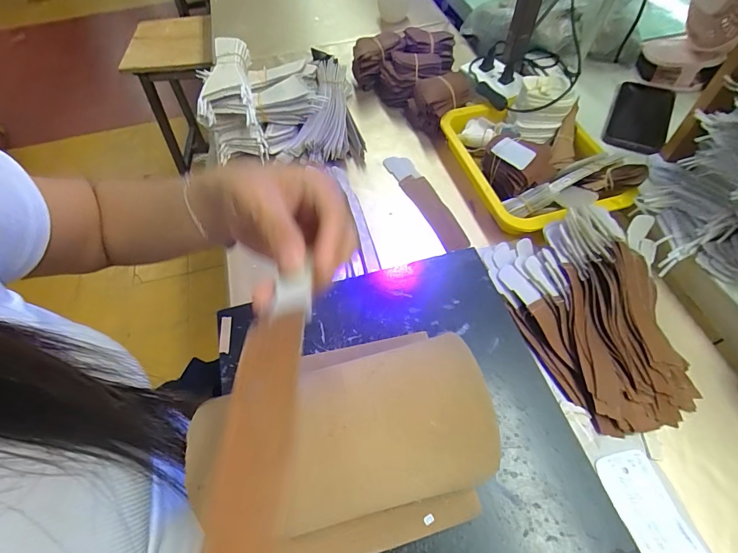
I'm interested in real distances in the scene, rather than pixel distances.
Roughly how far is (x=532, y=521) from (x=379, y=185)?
1.456ft

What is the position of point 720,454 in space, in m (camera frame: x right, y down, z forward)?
(0.339, 0.172, 0.357)

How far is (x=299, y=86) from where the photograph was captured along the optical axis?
0.578m

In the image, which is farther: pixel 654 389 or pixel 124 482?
pixel 654 389

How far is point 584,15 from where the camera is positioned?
0.625m

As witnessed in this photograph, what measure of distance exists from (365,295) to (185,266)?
1.166 meters

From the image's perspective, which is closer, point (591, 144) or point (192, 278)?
point (591, 144)

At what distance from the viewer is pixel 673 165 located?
494 millimetres

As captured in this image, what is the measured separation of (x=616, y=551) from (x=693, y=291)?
12.16 inches

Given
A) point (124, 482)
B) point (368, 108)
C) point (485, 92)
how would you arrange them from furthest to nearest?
point (368, 108) > point (485, 92) > point (124, 482)

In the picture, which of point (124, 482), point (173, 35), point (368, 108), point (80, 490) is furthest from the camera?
point (173, 35)

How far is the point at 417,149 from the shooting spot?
602mm

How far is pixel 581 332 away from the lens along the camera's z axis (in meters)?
0.394

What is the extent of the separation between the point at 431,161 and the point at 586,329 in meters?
0.339

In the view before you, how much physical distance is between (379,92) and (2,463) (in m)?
0.675

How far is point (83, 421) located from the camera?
0.192 meters

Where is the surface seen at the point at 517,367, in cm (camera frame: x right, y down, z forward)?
(14.6, 8.9, 36.3)

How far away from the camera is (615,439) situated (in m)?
0.364

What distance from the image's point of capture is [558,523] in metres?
0.293

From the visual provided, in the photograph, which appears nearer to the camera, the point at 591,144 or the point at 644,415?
the point at 644,415

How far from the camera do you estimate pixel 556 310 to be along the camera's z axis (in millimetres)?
403

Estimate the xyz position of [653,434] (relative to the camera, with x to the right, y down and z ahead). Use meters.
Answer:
(0.280, 0.155, 0.365)

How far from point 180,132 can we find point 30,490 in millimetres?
1813
